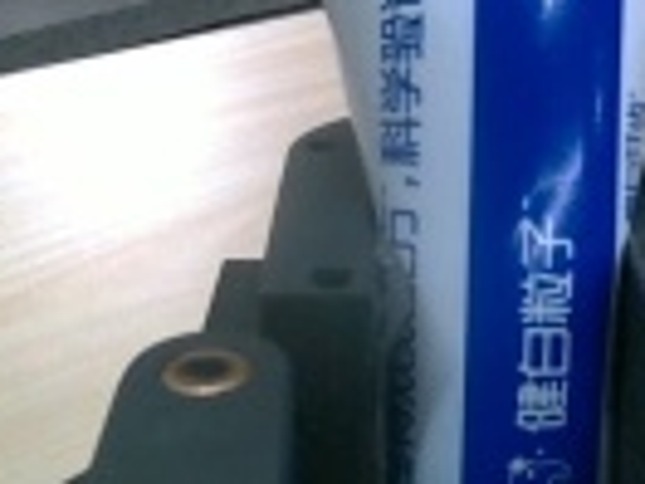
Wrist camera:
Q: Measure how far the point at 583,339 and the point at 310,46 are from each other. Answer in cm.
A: 34.5 cm
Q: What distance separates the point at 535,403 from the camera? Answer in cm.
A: 8.5 cm
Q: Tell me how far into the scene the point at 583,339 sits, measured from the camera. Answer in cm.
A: 8.4 cm
